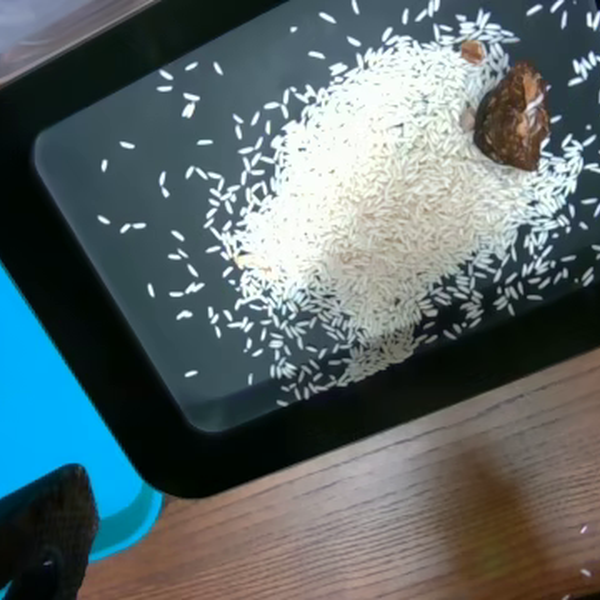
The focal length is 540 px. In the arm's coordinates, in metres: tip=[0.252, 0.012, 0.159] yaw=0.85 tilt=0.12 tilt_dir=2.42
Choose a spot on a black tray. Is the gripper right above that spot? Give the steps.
Black tray: pixel (194, 460)
Where the gripper would land: (352, 267)
Gap right in the picture: about -0.077 m
Gap up in the picture: about -0.096 m
Picture right, in the arm's axes = (cos(yaw), sin(yaw)) = (cos(0.85), sin(0.85)) = (0.660, 0.751)
Picture up, in the arm's axes = (-sin(yaw), cos(yaw)) = (-0.751, 0.660)
Move = gap right * picture right + gap up * picture up = -0.077 * (0.660, 0.751) + (-0.096) * (-0.751, 0.660) = (0.021, -0.121) m
Target = tip + move = (0.252, 0.012) + (0.021, -0.121) = (0.273, -0.109) m
Length of the move = sqrt(0.021^2 + (-0.121)^2) = 0.123 m
Lined up (within 0.02 m)? 0.123 >= 0.02, so no
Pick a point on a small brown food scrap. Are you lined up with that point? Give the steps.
Small brown food scrap: pixel (512, 110)
Where the gripper would land: (352, 267)
Gap right in the picture: about 0.060 m
Gap up in the picture: about 0.068 m
Picture right, in the arm's axes = (cos(yaw), sin(yaw)) = (cos(0.85), sin(0.85)) = (0.660, 0.751)
Picture up, in the arm's axes = (-sin(yaw), cos(yaw)) = (-0.751, 0.660)
Move = gap right * picture right + gap up * picture up = 0.060 * (0.660, 0.751) + 0.068 * (-0.751, 0.660) = (-0.011, 0.090) m
Target = tip + move = (0.252, 0.012) + (-0.011, 0.090) = (0.241, 0.102) m
Length of the move = sqrt((-0.011)^2 + 0.090^2) = 0.091 m
Lined up (within 0.02 m)? 0.091 >= 0.02, so no
